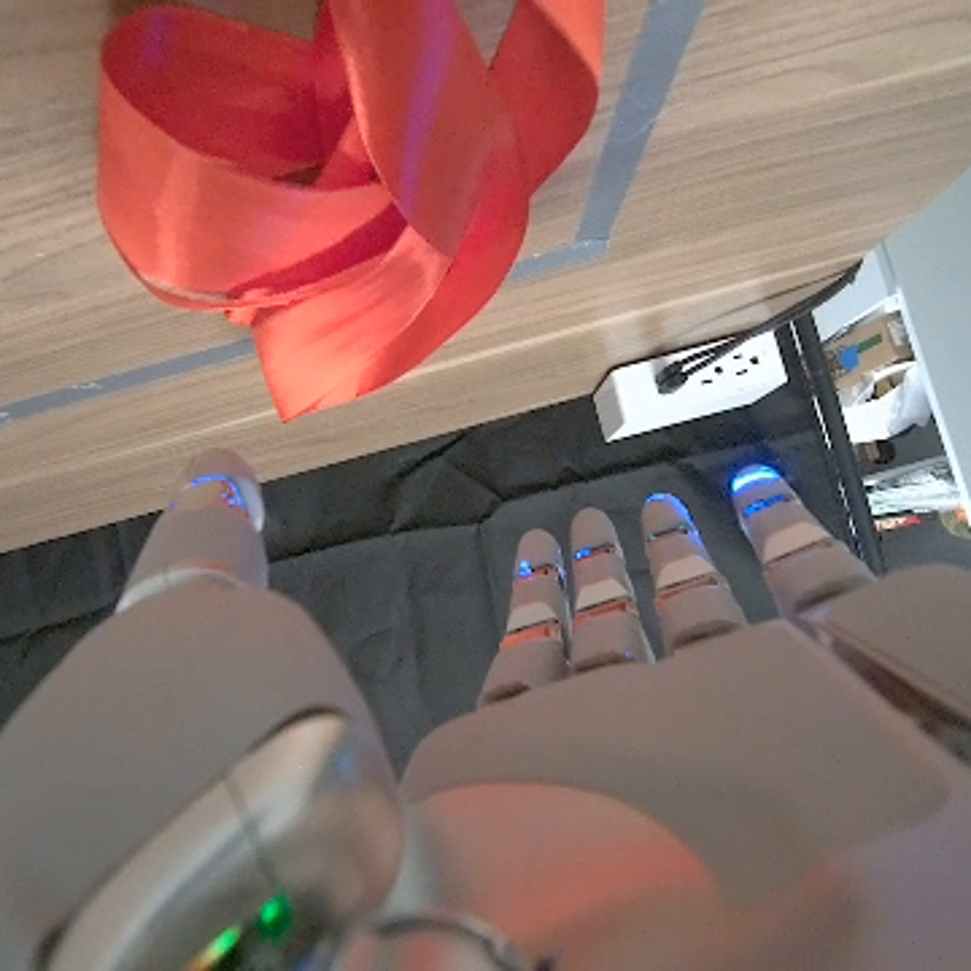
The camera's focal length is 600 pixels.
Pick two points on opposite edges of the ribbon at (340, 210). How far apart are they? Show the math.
Real size ≈ 13.4 cm
Edges: (101, 210), (527, 210)
Apparent size = 527 − 101 = 426 px
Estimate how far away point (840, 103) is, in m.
0.24
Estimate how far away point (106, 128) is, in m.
0.14
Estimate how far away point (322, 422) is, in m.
0.45
